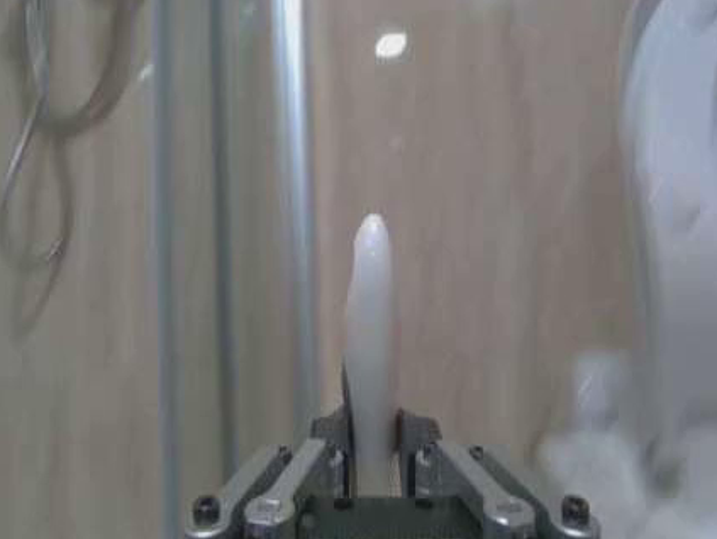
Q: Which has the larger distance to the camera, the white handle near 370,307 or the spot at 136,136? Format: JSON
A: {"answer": "spot at 136,136"}
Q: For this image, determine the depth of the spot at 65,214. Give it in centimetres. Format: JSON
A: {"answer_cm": 100.8}
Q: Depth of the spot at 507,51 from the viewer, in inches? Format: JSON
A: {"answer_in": 37.3}
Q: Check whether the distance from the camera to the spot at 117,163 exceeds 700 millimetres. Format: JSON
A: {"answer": true}
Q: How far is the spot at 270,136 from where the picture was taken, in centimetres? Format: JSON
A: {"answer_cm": 92.9}
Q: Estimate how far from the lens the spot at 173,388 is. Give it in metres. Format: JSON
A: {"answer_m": 0.538}
